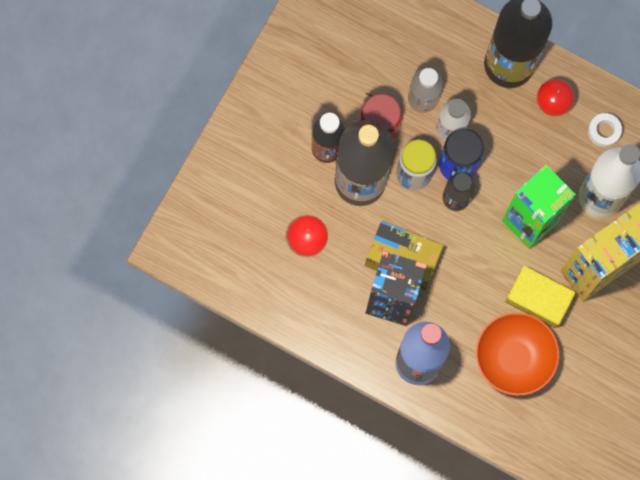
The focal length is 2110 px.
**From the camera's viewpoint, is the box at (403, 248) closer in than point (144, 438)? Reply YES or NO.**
YES

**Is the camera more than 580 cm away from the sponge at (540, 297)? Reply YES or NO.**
NO

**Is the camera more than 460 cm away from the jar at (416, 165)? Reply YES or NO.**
NO

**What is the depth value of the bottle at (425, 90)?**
approximately 351 cm

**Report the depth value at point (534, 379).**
approximately 351 cm

